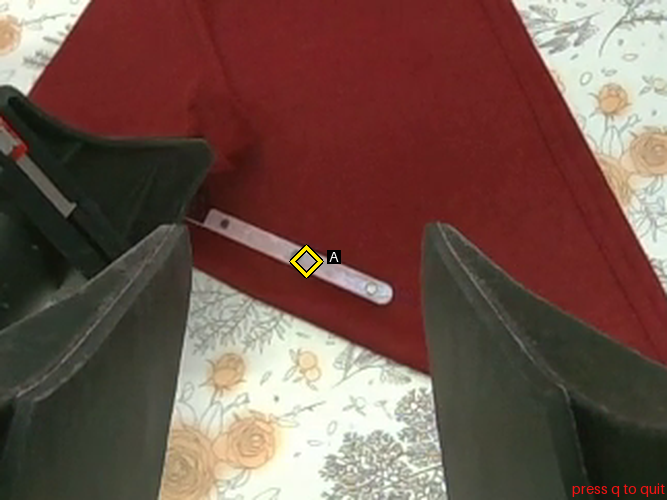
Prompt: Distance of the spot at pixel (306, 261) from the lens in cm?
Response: 46.1 centimetres

